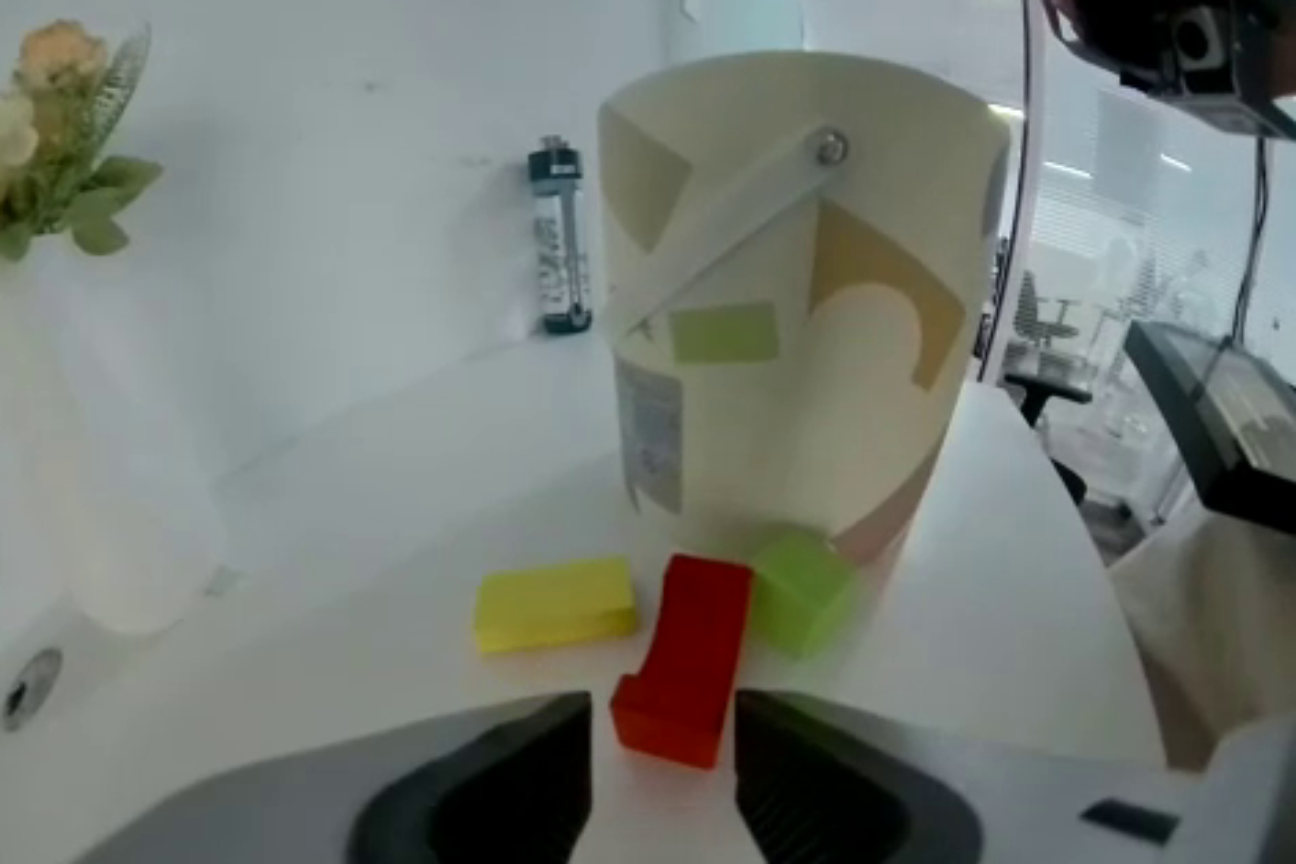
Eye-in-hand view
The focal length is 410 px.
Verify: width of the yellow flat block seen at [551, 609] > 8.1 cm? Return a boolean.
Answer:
False
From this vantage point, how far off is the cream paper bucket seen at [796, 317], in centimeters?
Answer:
The camera is 11.7 cm from the cream paper bucket seen at [796, 317].
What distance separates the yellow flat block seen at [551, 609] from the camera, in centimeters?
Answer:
Close to 14.7 cm.
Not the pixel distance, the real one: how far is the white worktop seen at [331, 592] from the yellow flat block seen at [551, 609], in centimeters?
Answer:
12.4 cm or so.
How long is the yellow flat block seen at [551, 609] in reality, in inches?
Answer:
Approximately 2.4 in.
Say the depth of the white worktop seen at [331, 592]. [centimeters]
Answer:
Maybe 17.1 cm.
